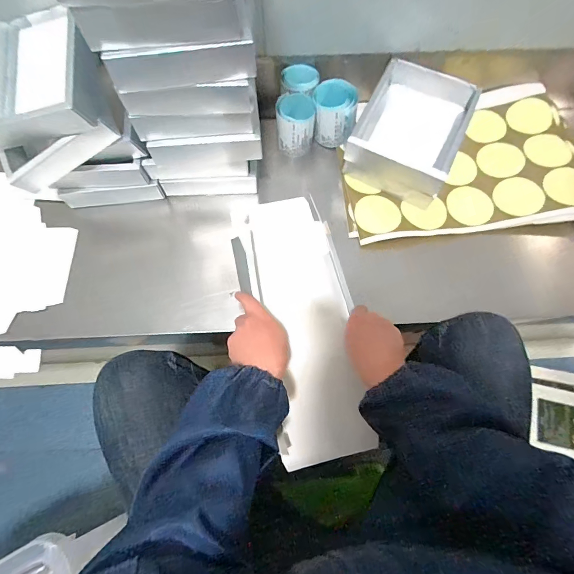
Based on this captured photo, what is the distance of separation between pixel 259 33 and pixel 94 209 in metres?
0.432

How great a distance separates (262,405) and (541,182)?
0.613 meters

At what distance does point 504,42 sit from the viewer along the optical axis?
0.843m

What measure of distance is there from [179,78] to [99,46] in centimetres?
8.4

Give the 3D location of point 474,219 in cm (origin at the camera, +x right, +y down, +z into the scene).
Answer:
(32.4, -11.6, 59.2)

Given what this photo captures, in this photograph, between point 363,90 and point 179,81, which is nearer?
point 179,81

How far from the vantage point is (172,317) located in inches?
34.99

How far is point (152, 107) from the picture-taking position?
435mm

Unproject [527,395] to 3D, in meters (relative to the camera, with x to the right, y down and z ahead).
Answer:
(0.308, 0.139, 0.439)

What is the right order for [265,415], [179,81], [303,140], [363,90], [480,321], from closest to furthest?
[265,415] → [179,81] → [480,321] → [303,140] → [363,90]

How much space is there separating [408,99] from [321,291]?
398 mm

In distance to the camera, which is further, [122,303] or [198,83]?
[122,303]

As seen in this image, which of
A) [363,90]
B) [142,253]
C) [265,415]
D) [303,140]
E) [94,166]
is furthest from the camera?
[142,253]

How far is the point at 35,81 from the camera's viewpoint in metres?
0.488

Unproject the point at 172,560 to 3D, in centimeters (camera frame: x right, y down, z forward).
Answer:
(-8.8, 21.1, 26.4)

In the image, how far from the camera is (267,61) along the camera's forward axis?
699mm

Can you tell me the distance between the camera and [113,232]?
710 millimetres

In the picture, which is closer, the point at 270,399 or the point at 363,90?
the point at 270,399

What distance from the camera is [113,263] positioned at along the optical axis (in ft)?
2.393

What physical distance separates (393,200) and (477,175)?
0.174 m

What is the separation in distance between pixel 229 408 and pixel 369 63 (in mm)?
740

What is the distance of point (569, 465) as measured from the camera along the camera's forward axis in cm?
30.5

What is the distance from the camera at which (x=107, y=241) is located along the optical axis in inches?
27.76
